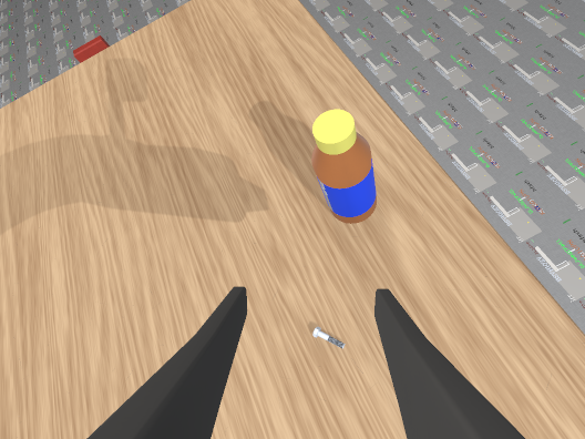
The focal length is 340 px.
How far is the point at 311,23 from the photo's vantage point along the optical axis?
472 millimetres

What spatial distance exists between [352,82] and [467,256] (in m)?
0.241

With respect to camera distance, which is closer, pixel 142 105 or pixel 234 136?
pixel 234 136

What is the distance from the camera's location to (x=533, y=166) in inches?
38.87

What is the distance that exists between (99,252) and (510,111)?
1.216m

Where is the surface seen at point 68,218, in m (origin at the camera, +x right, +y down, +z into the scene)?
(-0.280, 0.000, 0.442)

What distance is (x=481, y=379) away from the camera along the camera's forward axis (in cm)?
24.8

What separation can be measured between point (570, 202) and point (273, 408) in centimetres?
103.5

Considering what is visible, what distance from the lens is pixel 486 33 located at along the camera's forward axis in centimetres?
124.2

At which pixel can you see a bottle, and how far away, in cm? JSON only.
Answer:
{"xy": [344, 166], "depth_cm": 25.3}

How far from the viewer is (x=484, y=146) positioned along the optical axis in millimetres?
1058

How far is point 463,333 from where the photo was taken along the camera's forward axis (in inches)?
10.39

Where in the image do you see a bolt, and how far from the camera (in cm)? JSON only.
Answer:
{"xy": [327, 337], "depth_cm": 28.6}

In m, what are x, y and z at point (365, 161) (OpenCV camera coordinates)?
(0.056, -0.044, 0.258)

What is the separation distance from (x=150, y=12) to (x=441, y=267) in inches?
87.10

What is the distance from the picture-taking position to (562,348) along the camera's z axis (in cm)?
24.1

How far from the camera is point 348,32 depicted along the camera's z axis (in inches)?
56.88
